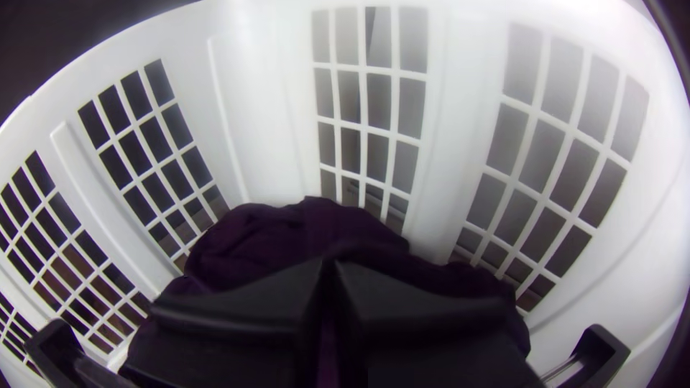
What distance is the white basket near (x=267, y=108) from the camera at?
18.5 cm, roughly.

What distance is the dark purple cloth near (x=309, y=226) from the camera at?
18.5 cm, roughly.

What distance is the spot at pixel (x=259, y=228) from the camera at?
18.6 cm, roughly.

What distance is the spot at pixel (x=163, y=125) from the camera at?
15.6 cm, roughly.

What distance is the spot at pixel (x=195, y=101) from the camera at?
16.8 cm, roughly.

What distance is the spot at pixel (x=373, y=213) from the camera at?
19.5 cm, roughly.

